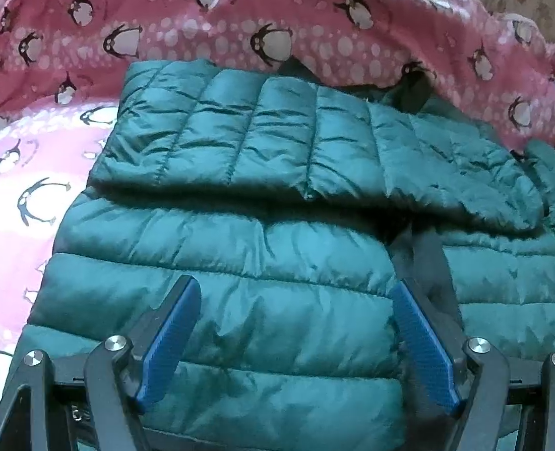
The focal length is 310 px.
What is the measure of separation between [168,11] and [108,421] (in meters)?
0.402

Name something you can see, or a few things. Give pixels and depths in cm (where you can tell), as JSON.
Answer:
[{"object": "pink penguin-print sheet", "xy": [22, 158]}, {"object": "dark green quilted puffer jacket", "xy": [300, 239], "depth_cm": 18.2}]

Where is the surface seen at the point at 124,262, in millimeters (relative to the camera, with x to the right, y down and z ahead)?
(-84, 21, 156)

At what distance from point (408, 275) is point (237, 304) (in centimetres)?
10.1

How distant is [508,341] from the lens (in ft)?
0.490

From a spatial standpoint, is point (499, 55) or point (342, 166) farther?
point (499, 55)

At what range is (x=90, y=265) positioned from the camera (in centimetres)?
14.9

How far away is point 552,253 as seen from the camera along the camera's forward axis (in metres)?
0.207

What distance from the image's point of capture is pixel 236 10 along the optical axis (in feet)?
0.984

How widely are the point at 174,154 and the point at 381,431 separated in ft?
0.648

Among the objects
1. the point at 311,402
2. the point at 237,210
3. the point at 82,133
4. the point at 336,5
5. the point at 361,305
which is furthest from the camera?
the point at 336,5

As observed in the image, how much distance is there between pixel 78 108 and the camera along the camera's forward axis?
30.1 centimetres

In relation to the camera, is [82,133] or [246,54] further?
[246,54]

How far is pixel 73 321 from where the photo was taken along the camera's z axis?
0.131 metres

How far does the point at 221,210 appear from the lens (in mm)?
188

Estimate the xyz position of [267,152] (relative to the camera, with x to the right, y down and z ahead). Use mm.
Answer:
(-6, -48, 200)

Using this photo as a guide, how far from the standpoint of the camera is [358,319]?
151 mm

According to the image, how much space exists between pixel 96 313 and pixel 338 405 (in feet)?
0.411
